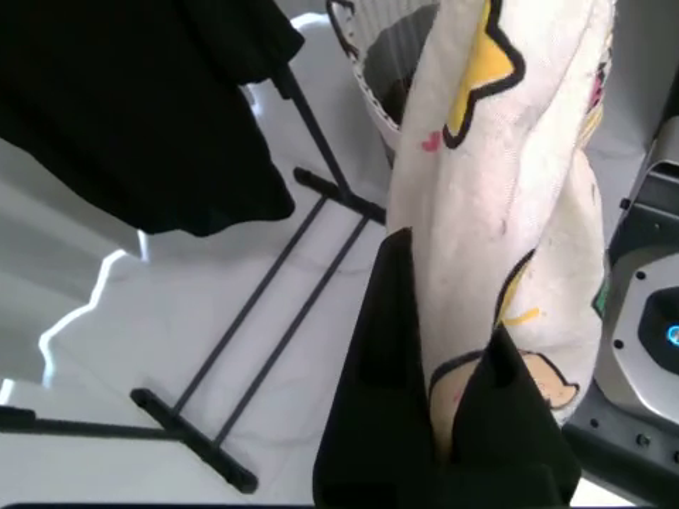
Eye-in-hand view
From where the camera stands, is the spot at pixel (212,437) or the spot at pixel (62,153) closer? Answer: the spot at pixel (62,153)
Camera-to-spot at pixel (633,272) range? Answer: 354 millimetres
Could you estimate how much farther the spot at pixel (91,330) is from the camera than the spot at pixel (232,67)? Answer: 762 millimetres
